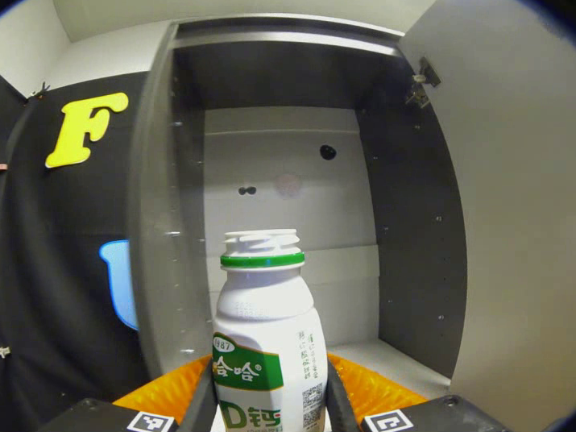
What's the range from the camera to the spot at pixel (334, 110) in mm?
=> 597
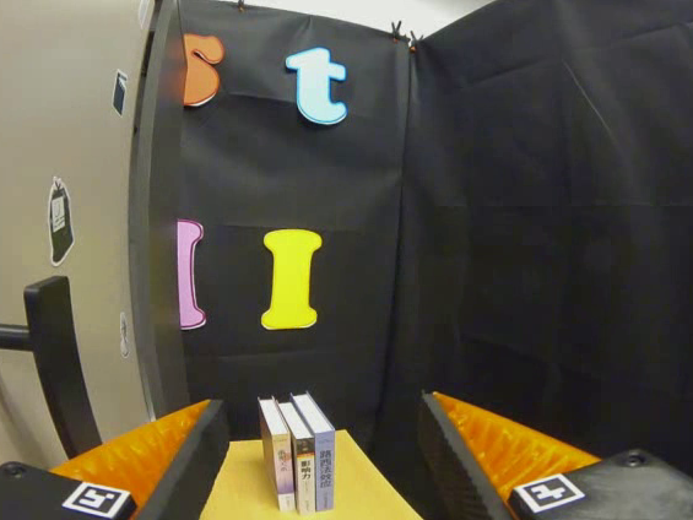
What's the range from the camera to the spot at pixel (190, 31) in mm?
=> 828
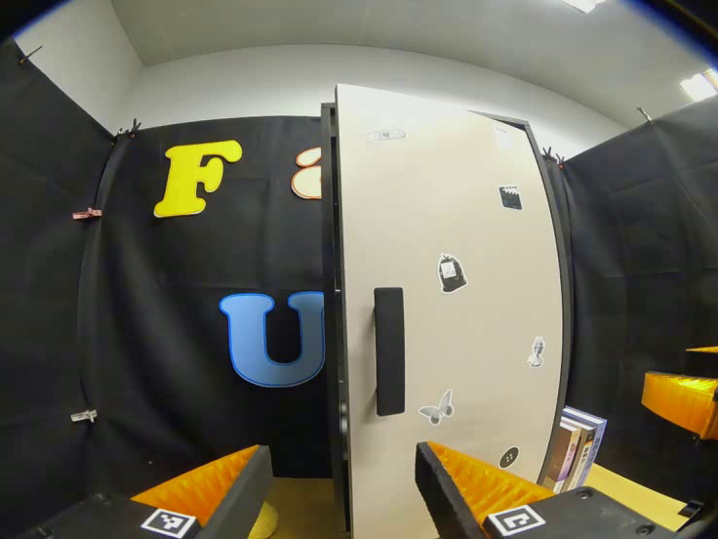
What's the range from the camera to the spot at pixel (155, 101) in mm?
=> 927
